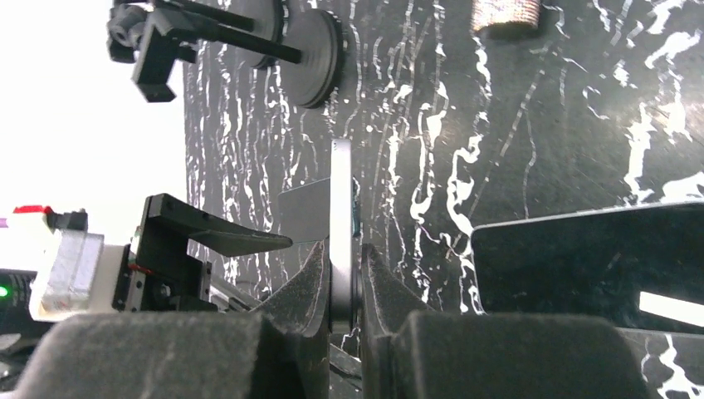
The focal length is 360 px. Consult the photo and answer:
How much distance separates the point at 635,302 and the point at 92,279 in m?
0.322

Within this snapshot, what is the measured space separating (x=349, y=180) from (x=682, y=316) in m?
0.205

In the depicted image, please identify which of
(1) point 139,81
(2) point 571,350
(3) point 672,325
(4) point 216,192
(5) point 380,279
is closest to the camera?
(2) point 571,350

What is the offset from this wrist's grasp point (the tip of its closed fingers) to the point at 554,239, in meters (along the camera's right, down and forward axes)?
(0.135, 0.004, 0.087)

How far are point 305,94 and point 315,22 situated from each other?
0.078 m

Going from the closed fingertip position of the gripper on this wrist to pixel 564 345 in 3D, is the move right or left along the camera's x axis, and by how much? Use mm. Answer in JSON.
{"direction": "right", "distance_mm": 21}

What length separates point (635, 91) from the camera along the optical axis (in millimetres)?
205

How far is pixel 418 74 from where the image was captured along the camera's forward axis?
0.318 meters

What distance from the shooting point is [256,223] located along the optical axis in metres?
0.572

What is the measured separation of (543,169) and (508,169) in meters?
0.025

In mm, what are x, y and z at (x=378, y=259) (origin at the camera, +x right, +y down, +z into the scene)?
(9, 19, 121)

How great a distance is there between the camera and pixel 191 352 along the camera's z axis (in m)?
0.031

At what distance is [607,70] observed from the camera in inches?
8.43

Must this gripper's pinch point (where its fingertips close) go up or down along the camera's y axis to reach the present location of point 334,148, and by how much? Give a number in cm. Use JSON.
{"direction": "up", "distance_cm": 4.0}

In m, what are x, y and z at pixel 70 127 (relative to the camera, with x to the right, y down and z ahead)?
(-0.572, -0.154, 0.721)

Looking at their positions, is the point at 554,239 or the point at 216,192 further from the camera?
the point at 216,192

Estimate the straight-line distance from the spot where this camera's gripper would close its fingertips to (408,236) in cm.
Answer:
19.7

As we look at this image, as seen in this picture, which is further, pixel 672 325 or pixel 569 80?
pixel 569 80

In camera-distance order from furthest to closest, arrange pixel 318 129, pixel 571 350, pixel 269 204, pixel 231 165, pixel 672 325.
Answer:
pixel 231 165
pixel 269 204
pixel 318 129
pixel 672 325
pixel 571 350

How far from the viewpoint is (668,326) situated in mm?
198

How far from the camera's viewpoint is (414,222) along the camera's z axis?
33.3cm

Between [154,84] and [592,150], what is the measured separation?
13.15 inches

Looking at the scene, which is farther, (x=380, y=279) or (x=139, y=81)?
(x=139, y=81)

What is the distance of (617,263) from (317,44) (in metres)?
0.342

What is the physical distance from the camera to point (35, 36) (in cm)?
67.3

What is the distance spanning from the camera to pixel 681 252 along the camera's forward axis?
190 millimetres

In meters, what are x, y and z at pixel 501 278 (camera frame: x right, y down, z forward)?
(0.110, 0.055, 0.266)
